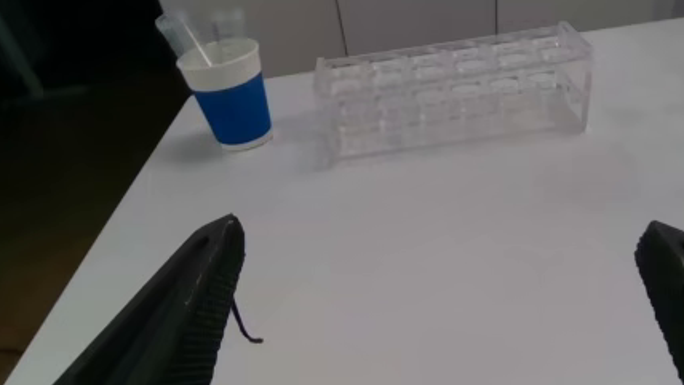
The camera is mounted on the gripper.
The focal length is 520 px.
Operator: What's the blue paper cup's width (cm)?
Robot: 6.2 cm
Operator: What would a ruler say the blue paper cup is, lengthwise (cm)?
Robot: 10.2 cm
Operator: Give me the range from the camera to the blue paper cup. Measure in cm.
Robot: 48.0 cm
